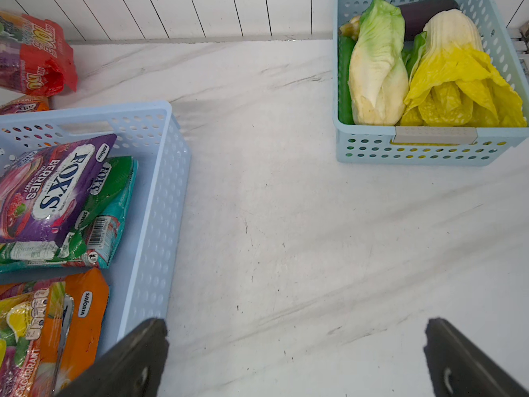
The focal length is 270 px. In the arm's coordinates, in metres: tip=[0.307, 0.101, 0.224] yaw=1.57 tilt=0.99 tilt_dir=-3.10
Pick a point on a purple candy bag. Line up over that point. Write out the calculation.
Purple candy bag: at (30, 209)
Where the gripper would land: (309, 343)
Offset right in the image ≈ -0.297 m
Offset up in the image ≈ 0.115 m
Image right, in the arm's axes = (cos(yaw), sin(yaw)) = (cos(1.57), sin(1.57)) = (0.001, 1.000)
Image up, in the arm's axes = (-sin(yaw), cos(yaw)) = (-1.000, 0.001)
Move = offset right * image right + offset up * image up = -0.297 * (0.001, 1.000) + 0.115 * (-1.000, 0.001) = (-0.115, -0.297) m
Target = tip + move = (0.307, 0.101) + (-0.115, -0.297) = (0.192, -0.196) m
Distance to move = sqrt((-0.115)^2 + (-0.297)^2) = 0.318 m
Already lined up (within 0.02 m)? 0.318 >= 0.02, so no
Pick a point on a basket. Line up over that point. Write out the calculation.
Basket: at (371, 144)
Where the gripper would land: (309, 343)
Offset right in the image ≈ 0.077 m
Offset up in the image ≈ 0.185 m
Image right, in the arm's axes = (cos(yaw), sin(yaw)) = (cos(1.57), sin(1.57)) = (0.001, 1.000)
Image up, in the arm's axes = (-sin(yaw), cos(yaw)) = (-1.000, 0.001)
Move = offset right * image right + offset up * image up = 0.077 * (0.001, 1.000) + 0.185 * (-1.000, 0.001) = (-0.185, 0.077) m
Target = tip + move = (0.307, 0.101) + (-0.185, 0.077) = (0.122, 0.178) m
Distance to move = sqrt((-0.185)^2 + 0.077^2) = 0.200 m
Already lined up (within 0.02 m)? 0.200 >= 0.02, so no
